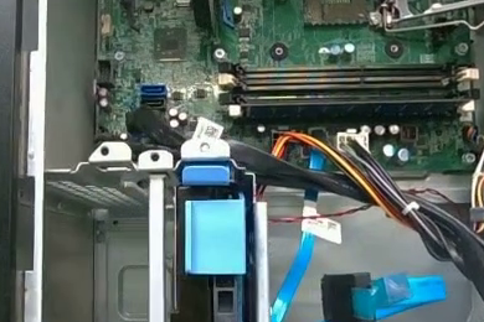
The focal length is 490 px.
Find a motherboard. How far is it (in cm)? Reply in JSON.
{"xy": [241, 21], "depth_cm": 32.5}
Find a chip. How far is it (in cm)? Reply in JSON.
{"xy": [170, 40], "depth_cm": 32.5}
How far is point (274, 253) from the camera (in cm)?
31.9
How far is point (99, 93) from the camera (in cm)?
31.5
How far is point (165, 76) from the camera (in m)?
0.32
